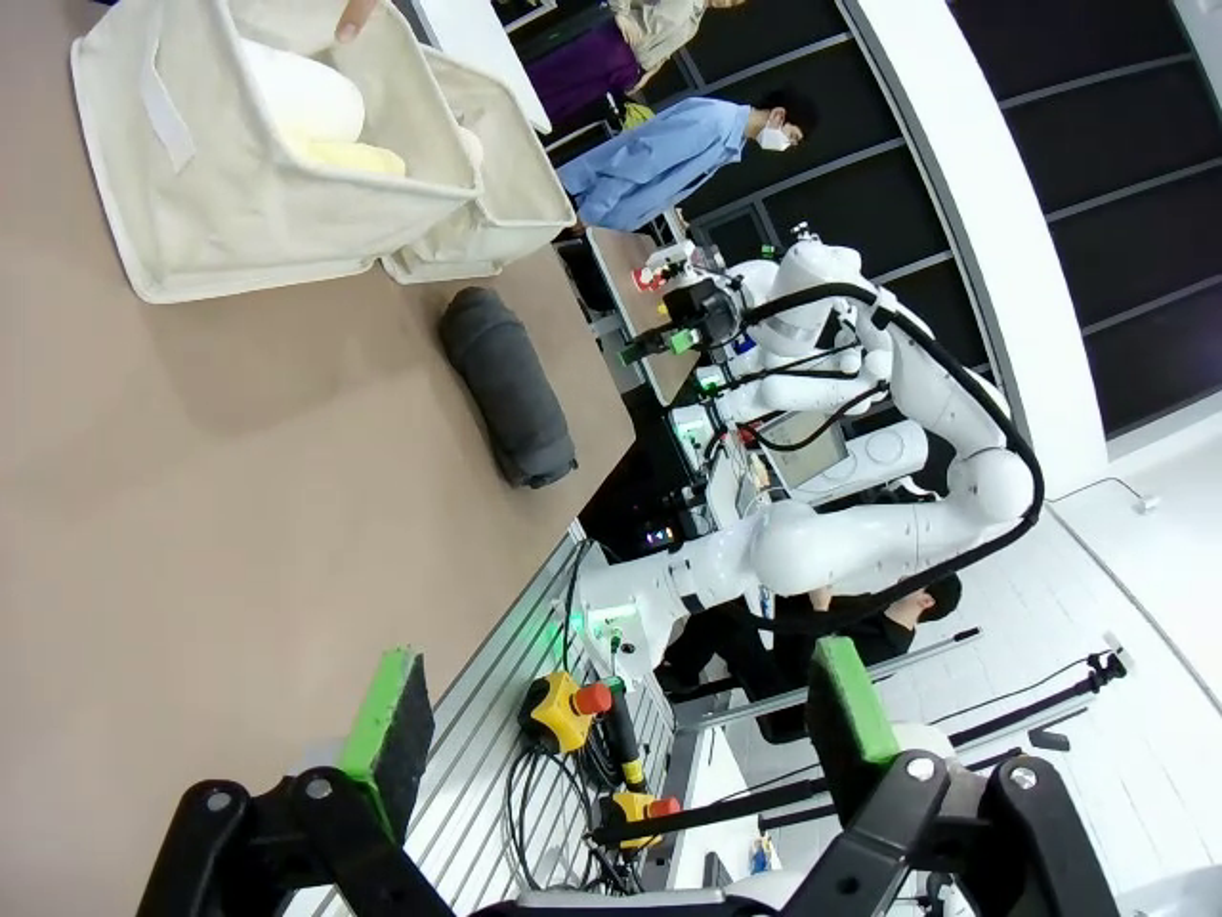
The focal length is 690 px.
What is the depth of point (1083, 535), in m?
3.104
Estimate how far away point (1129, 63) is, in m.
2.842
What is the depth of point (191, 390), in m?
0.361
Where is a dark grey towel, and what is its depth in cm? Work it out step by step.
Position in the image: (485, 339)
Edge pixels: (461, 290), (552, 482)
Apparent span = √((552 - 461)² + (482 - 290)²) = 212 px
Real span ≈ 21.4 cm
Depth = focal length × real span / apparent span = 690 × 21.4 / 212 = 69.7 cm
